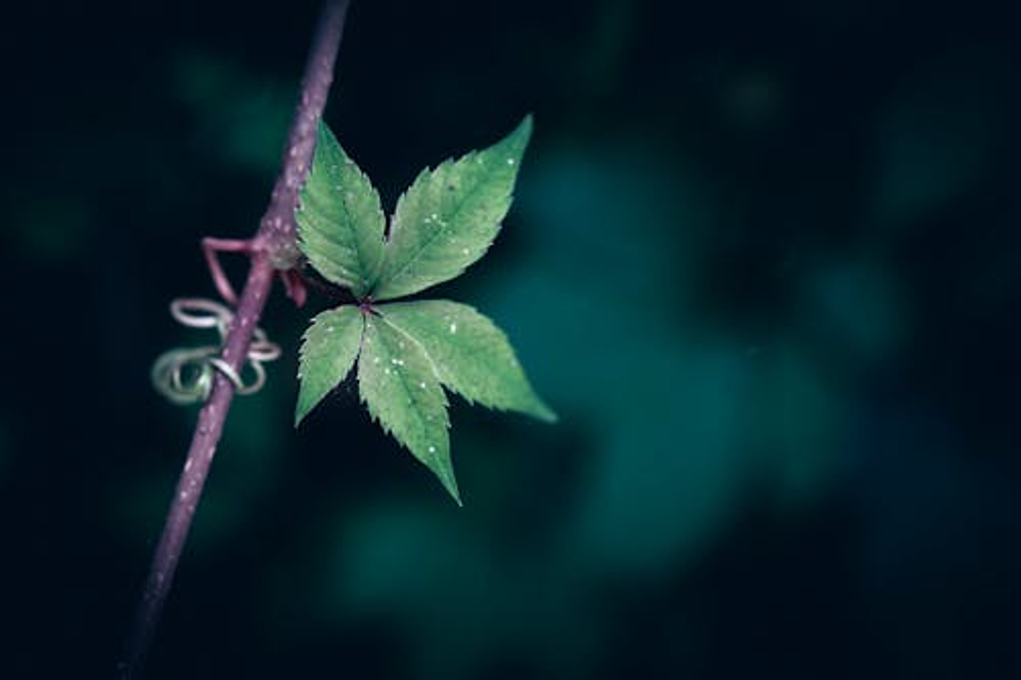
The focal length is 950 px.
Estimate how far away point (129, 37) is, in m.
0.229
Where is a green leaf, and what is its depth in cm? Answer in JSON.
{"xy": [407, 397], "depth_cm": 15.2}
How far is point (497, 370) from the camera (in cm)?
15.0
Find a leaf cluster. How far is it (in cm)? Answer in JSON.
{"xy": [397, 272], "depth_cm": 15.6}
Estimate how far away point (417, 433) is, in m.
0.151
